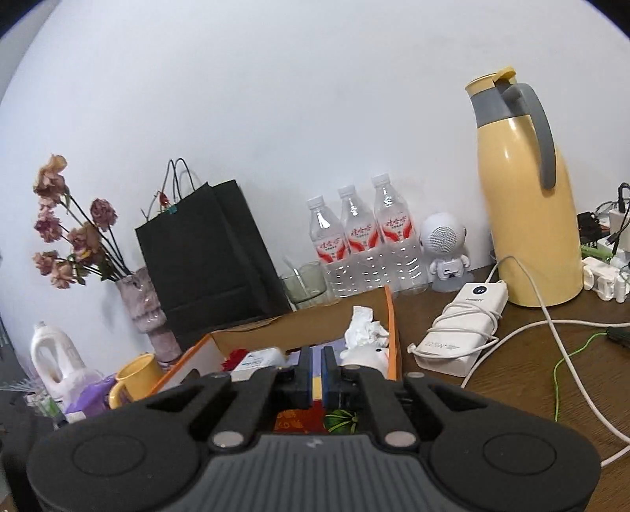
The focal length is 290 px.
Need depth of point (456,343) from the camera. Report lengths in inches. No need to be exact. About 11 inches.
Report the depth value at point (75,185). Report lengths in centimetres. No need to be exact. It's roughly 69 centimetres from the lens.
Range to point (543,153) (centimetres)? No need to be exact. Estimated at 22 centimetres.
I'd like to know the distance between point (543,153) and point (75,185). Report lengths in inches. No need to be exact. Roughly 45 inches.
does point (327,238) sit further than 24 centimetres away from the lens yes
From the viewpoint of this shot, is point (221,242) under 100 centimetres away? yes
